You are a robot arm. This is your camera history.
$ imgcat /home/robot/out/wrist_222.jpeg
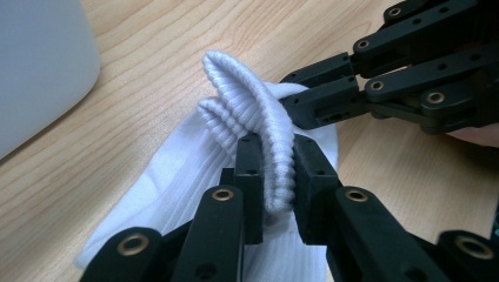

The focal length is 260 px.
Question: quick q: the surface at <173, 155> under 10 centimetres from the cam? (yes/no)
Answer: no

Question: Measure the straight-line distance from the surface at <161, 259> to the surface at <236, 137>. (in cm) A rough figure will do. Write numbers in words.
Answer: eleven centimetres

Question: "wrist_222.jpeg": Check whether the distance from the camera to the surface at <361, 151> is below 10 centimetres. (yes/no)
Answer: no

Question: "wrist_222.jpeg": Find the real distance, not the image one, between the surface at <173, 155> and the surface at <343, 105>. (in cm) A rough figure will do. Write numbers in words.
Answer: twelve centimetres

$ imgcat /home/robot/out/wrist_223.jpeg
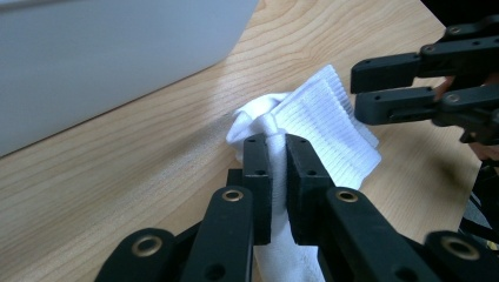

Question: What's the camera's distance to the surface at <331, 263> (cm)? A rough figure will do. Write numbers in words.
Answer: seven centimetres

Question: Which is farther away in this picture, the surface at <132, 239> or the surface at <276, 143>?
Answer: the surface at <276, 143>

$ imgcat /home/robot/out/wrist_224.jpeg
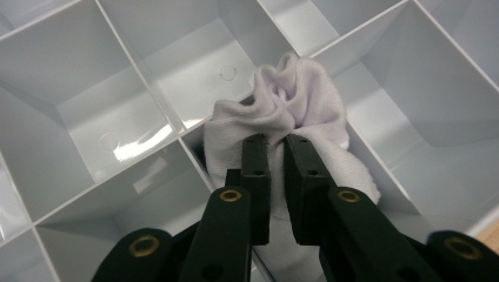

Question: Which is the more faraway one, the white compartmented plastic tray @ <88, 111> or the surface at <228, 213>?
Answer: the white compartmented plastic tray @ <88, 111>

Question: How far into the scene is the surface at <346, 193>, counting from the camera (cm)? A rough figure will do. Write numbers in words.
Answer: seven centimetres

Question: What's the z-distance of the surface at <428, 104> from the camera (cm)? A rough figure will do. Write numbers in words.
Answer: twenty-four centimetres

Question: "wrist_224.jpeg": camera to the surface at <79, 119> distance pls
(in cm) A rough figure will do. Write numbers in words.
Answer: twenty-six centimetres

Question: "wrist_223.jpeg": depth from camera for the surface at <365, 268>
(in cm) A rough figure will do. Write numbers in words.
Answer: five centimetres

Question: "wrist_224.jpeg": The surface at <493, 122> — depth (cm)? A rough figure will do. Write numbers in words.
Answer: twenty centimetres

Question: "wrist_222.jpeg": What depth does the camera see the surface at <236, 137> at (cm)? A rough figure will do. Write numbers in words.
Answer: sixteen centimetres

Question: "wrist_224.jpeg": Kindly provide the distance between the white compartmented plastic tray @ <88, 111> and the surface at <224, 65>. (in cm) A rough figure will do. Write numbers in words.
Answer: fifteen centimetres

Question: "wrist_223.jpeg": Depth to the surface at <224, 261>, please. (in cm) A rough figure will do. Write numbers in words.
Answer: five centimetres

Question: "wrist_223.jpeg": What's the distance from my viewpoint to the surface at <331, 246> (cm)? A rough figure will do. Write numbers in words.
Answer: seven centimetres

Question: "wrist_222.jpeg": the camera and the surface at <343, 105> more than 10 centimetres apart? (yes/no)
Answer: yes

